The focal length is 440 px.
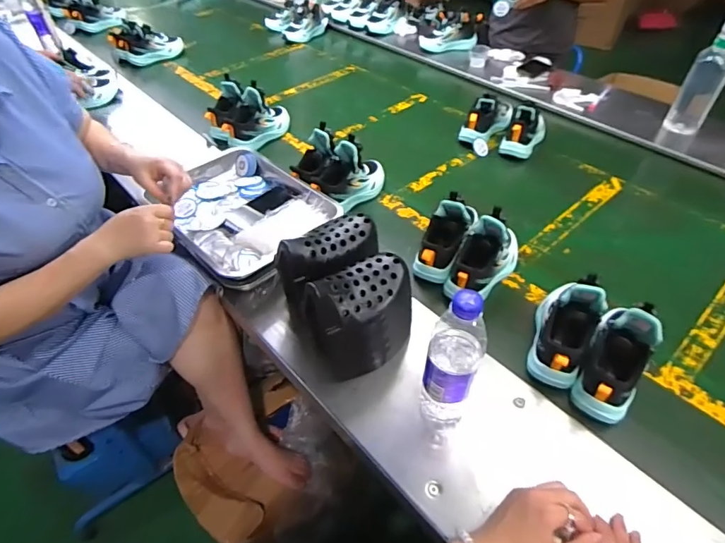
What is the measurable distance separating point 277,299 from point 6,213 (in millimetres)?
394

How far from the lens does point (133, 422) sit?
1068mm

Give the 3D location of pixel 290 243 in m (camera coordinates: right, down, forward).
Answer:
(-0.100, -0.038, 0.610)

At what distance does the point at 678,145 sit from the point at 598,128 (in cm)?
20.0

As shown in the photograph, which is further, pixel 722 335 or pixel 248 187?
pixel 248 187

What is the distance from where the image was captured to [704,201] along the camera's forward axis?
111.5cm

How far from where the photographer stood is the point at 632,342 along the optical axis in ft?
2.001

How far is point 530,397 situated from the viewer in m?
0.669

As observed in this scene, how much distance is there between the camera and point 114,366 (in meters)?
0.792

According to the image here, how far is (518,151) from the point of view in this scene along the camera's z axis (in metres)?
1.064

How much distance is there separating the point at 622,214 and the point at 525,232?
0.649 ft

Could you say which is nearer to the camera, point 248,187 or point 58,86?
point 58,86

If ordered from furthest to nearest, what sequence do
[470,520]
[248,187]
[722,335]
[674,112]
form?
[674,112] > [248,187] > [722,335] > [470,520]

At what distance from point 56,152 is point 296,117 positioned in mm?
701

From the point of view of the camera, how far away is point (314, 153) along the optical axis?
3.160 ft

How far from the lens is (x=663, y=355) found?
2.318ft

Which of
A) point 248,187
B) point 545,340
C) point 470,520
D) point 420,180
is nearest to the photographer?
point 470,520

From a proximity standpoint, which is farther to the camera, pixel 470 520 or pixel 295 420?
pixel 295 420

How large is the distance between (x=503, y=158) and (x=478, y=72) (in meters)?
0.500

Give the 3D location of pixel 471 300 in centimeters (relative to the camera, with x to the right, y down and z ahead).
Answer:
(11.0, 2.9, 45.0)

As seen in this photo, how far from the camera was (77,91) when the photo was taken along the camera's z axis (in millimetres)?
1220

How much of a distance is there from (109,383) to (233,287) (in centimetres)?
31.1

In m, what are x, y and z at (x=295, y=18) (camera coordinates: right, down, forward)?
(-0.254, -0.956, 1.671)
